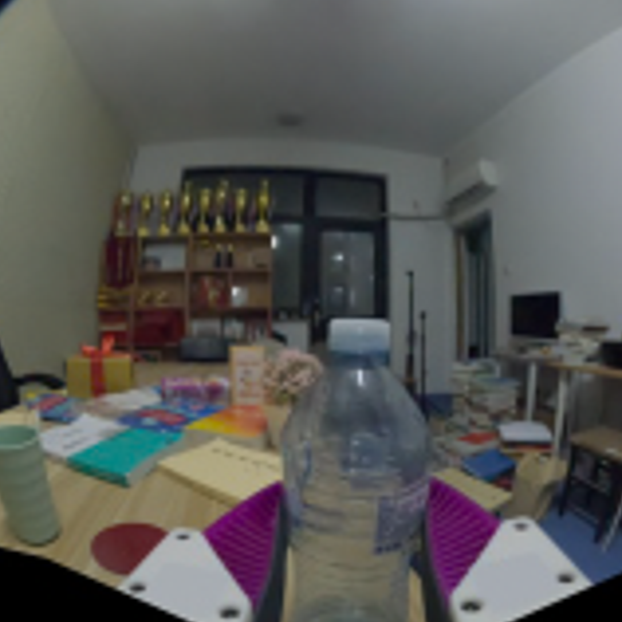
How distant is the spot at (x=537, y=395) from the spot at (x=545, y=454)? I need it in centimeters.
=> Just about 103.8 cm.
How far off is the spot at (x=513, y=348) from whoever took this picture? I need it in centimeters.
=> The spot at (x=513, y=348) sits about 257.0 cm away.
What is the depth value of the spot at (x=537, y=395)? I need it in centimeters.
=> Roughly 231.9 cm.
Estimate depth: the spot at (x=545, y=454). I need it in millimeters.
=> Roughly 1454 mm from the viewpoint.
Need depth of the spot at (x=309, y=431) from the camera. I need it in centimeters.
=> 10.3 cm from the camera.
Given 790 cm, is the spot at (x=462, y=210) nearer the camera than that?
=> Yep.
